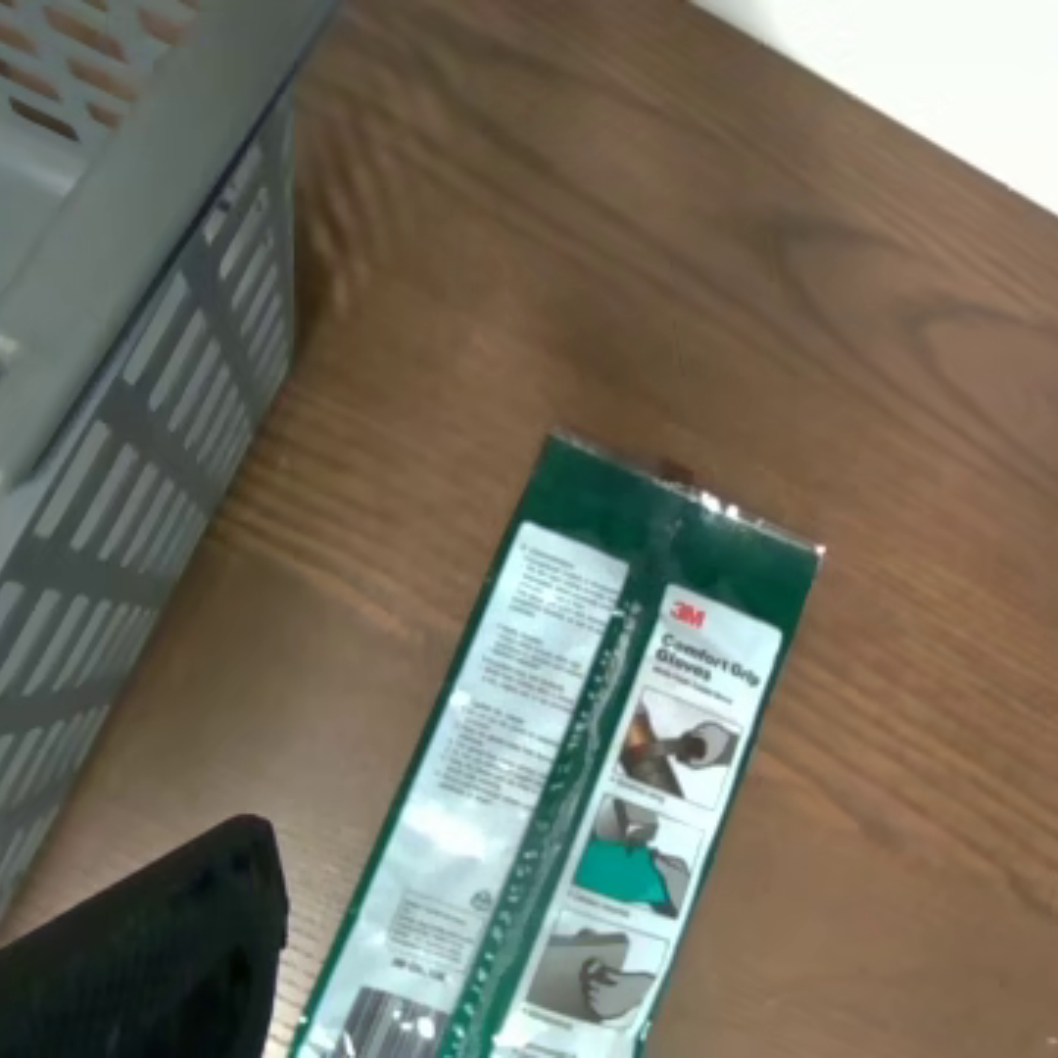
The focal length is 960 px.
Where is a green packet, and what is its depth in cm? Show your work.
Pixel: (542, 856)
Endpoints: (420, 743), (712, 859)
Apparent size = √((712 - 420)² + (859 - 743)²) = 314 px
Real size ≈ 13.6 cm
Distance = focal length · real size / apparent size = 960 · 13.6 / 314 = 41.6 cm
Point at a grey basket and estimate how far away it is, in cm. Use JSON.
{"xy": [66, 127], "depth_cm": 36.4}
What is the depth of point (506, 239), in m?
0.452
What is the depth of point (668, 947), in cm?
40.6
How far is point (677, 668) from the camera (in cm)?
42.6
